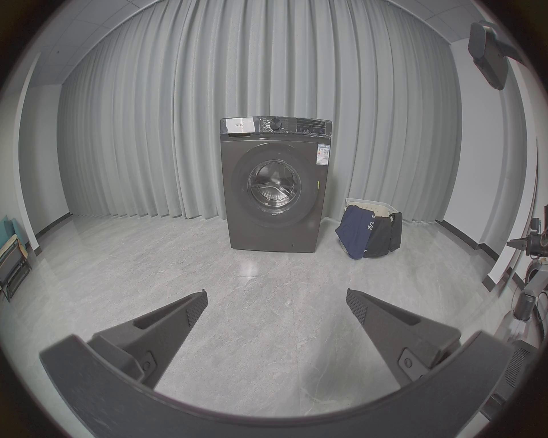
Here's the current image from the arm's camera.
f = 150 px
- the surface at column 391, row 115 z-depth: 0.984 metres.
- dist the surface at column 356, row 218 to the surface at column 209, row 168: 1.306 metres.
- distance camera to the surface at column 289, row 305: 0.655 metres.
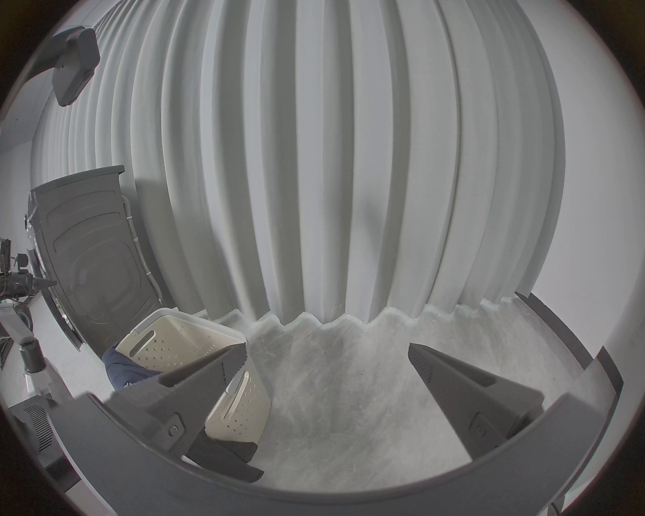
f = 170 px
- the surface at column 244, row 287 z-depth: 0.725 metres.
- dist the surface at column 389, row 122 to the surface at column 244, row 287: 0.833 metres.
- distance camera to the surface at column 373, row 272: 0.689 metres.
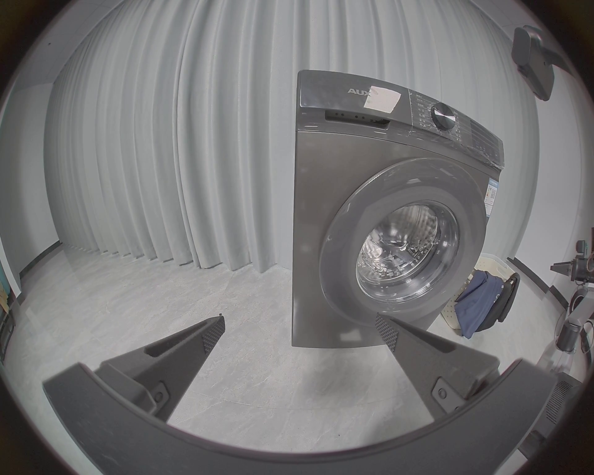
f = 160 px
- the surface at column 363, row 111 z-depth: 0.221 metres.
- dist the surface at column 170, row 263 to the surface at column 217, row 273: 0.445 metres.
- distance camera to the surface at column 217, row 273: 0.973 metres.
